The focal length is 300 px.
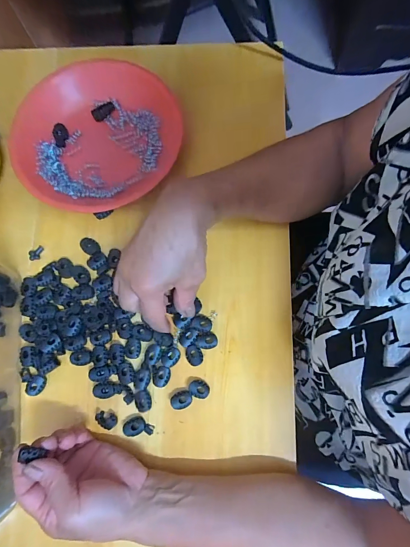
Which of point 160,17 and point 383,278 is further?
point 160,17

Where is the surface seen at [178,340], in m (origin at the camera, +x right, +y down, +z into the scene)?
(-0.028, 0.075, 0.316)

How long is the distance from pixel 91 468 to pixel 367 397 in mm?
246

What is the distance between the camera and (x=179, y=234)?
0.248 metres

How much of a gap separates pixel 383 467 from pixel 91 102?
49.0cm

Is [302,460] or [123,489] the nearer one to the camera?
[123,489]

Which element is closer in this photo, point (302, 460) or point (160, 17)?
point (302, 460)

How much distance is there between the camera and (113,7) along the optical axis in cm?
111.6

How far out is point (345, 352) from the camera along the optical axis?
0.727 ft

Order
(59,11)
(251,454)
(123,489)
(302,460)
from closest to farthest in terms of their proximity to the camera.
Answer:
1. (123,489)
2. (251,454)
3. (302,460)
4. (59,11)

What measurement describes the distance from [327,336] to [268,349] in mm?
90

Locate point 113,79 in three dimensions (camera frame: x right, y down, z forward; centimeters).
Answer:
(-11.1, -23.1, 41.3)

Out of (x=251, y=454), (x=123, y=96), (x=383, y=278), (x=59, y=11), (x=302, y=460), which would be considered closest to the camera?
(x=383, y=278)

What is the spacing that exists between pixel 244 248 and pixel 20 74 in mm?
402

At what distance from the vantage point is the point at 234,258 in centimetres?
33.9

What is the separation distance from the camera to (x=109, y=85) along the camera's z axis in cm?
41.5

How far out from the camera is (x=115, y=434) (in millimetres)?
294

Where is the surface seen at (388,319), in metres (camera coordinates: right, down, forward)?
(0.126, 0.034, 0.200)

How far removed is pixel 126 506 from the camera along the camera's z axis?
229mm

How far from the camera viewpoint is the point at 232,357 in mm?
314

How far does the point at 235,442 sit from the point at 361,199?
0.260 m

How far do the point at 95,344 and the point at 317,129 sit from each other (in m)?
0.321

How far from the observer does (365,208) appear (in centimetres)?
26.4
